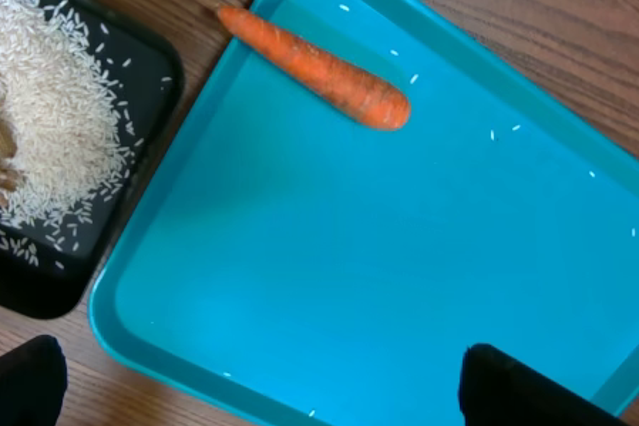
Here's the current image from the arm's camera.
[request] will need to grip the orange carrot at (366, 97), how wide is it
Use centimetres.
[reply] around 2.1 centimetres
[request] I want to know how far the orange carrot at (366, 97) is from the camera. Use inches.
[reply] around 10.6 inches
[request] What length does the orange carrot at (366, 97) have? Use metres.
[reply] around 0.120 metres
